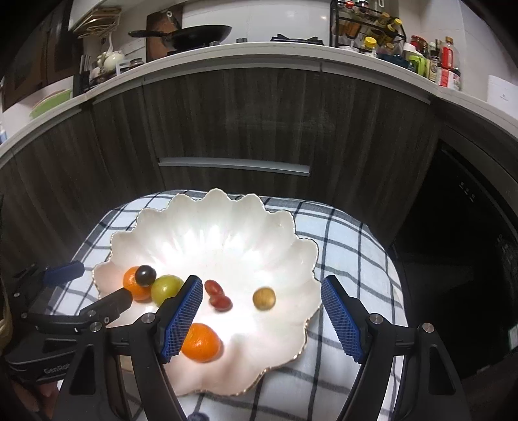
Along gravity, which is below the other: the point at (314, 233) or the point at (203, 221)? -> The point at (314, 233).
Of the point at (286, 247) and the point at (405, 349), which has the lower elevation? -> The point at (286, 247).
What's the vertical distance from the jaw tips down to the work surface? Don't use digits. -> Twelve centimetres.
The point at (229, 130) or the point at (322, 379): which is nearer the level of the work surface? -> The point at (322, 379).
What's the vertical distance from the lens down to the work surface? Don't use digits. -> Twenty-four centimetres.
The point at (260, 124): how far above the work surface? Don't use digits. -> Eight centimetres.
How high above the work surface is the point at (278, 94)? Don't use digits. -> Eighteen centimetres.
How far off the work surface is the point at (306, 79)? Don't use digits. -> Twenty-three centimetres.
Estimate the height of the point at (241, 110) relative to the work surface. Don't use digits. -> Thirteen centimetres.
